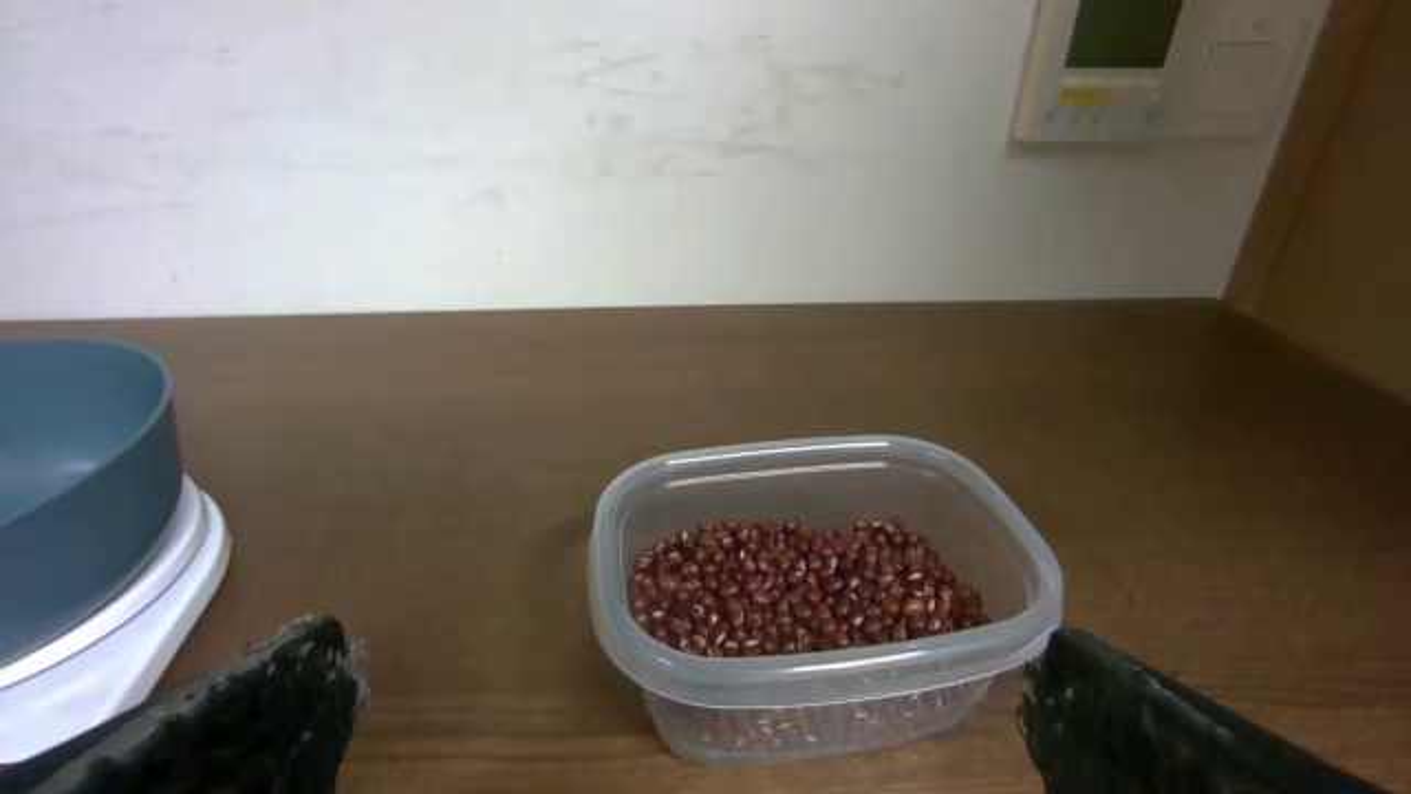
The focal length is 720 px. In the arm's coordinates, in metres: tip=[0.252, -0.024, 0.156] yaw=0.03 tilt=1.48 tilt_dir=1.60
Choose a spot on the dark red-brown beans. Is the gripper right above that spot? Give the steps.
Dark red-brown beans: at (805, 585)
Spot straight below the gripper: below the picture
Error right in the picture ≈ 0.040 m
Error up in the picture ≈ 0.143 m
Picture right, in the arm's axes = (cos(yaw), sin(yaw)) = (cos(0.03), sin(0.03)) = (1.000, 0.030)
Picture up, in the arm's axes = (-sin(yaw), cos(yaw)) = (-0.030, 1.000)
Move = error right * picture right + error up * picture up = 0.040 * (1.000, 0.030) + 0.143 * (-0.030, 1.000) = (0.036, 0.144) m
Goal = tip + move = (0.252, -0.024) + (0.036, 0.144) = (0.288, 0.120) m
Distance to move = sqrt(0.036^2 + 0.144^2) = 0.148 m
Lined up (within 0.02 m)? 0.148 >= 0.02, so no
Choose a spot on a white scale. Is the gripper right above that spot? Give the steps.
White scale: at (111, 629)
Spot straight below the gripper: below the picture
Error right in the picture ≈ -0.225 m
Error up in the picture ≈ 0.124 m
Picture right, in the arm's axes = (cos(yaw), sin(yaw)) = (cos(0.03), sin(0.03)) = (1.000, 0.030)
Picture up, in the arm's axes = (-sin(yaw), cos(yaw)) = (-0.030, 1.000)
Move = error right * picture right + error up * picture up = -0.225 * (1.000, 0.030) + 0.124 * (-0.030, 1.000) = (-0.229, 0.117) m
Goal = tip + move = (0.252, -0.024) + (-0.229, 0.117) = (0.023, 0.093) m
Distance to move = sqrt((-0.229)^2 + 0.117^2) = 0.257 m
Lined up (within 0.02 m)? 0.257 >= 0.02, so no
